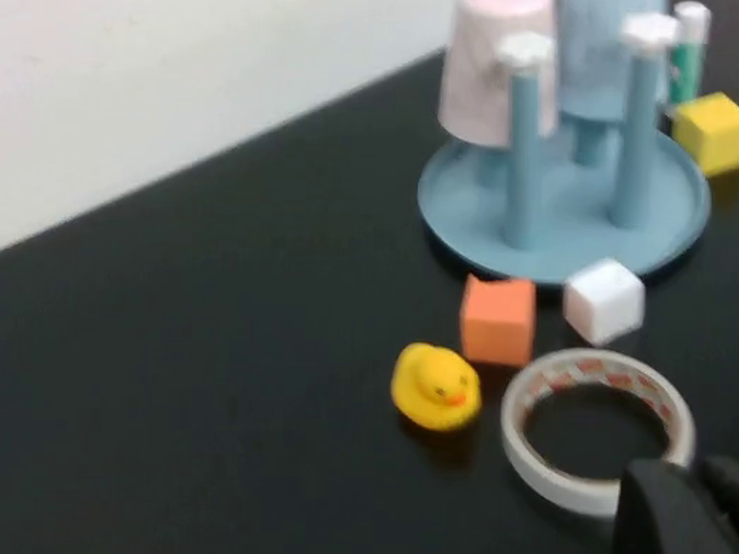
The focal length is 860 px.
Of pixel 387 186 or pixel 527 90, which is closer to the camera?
pixel 527 90

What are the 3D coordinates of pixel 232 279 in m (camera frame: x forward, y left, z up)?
(0.574, 0.091, -0.001)

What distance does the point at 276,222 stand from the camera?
0.62 m

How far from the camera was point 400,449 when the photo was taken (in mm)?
460

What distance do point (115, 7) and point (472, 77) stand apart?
0.24 meters

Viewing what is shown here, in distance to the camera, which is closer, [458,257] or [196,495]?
[196,495]

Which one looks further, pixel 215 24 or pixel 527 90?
pixel 215 24

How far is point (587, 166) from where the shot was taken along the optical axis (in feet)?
2.07

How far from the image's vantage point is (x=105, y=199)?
652 millimetres

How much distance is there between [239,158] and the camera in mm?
680

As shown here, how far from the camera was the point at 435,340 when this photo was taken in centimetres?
51.8

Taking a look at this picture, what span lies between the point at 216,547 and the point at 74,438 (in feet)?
0.38

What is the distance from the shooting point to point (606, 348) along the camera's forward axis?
0.50 m

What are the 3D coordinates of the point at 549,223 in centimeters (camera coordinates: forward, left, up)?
(58.8, -12.1, 3.6)

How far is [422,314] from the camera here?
53.5 centimetres

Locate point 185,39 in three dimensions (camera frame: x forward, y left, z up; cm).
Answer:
(62.5, 13.2, 17.0)

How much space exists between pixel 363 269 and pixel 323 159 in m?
0.13

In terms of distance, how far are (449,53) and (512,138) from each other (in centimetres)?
7.8

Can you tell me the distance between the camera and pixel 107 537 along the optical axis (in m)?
0.43

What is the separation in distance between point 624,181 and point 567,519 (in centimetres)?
23.5

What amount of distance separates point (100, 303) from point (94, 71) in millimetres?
161
